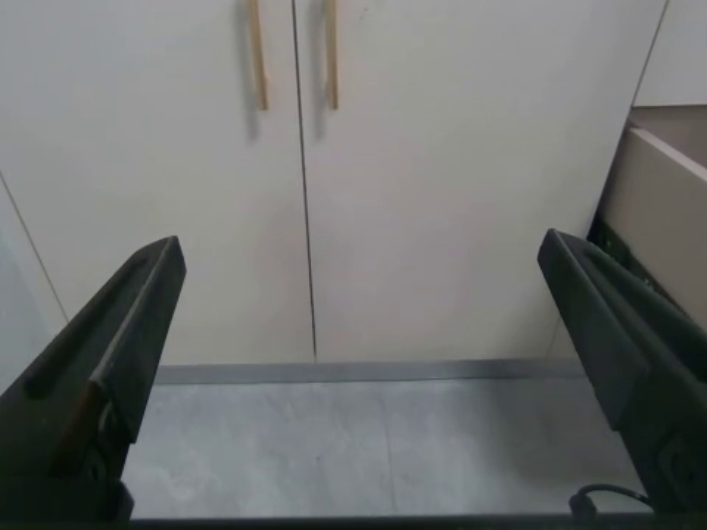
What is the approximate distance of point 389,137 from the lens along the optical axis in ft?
2.018

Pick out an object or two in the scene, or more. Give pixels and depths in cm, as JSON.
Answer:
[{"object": "cabinet doors", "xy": [449, 162], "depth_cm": 64.2}, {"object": "floor", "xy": [345, 440], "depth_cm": 86.0}]

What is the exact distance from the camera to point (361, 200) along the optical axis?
66.7 centimetres

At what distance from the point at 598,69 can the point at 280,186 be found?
41.4cm

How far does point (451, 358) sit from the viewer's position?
869 mm

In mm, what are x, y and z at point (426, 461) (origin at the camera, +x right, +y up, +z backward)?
(126, -341, -834)

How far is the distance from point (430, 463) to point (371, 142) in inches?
21.85

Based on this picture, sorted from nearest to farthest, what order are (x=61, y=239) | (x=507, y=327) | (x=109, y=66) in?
(x=109, y=66), (x=61, y=239), (x=507, y=327)

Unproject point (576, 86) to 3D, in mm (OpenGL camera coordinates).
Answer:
(269, 216, -591)

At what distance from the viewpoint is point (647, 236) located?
0.624 m

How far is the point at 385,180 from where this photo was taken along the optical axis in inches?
25.62

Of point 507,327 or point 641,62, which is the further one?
point 507,327

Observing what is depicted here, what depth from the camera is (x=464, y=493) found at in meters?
0.789

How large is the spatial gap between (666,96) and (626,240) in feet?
0.607

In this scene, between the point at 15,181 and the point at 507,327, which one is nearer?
the point at 15,181

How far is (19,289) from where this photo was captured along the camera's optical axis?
0.695 m

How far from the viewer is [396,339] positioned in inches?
32.96

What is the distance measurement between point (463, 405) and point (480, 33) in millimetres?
653
